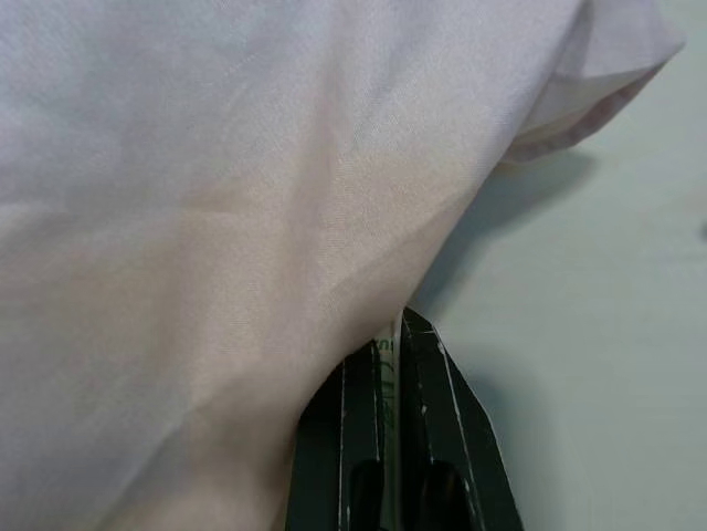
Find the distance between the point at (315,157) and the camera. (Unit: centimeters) 8.6
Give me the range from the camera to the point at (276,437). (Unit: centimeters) 7.1
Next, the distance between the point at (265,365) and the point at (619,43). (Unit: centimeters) 11.3
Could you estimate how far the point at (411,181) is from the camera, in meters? 0.081
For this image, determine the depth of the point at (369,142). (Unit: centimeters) 8.3
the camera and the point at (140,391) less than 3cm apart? No.
